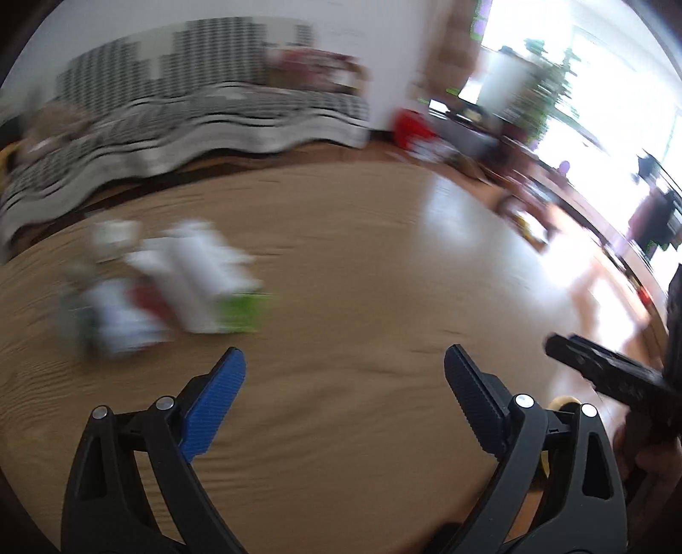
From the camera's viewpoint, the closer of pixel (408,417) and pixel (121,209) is pixel (408,417).
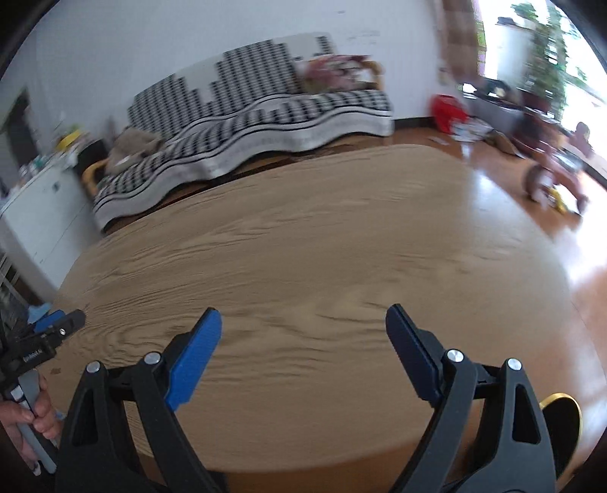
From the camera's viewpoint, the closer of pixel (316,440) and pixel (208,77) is pixel (316,440).
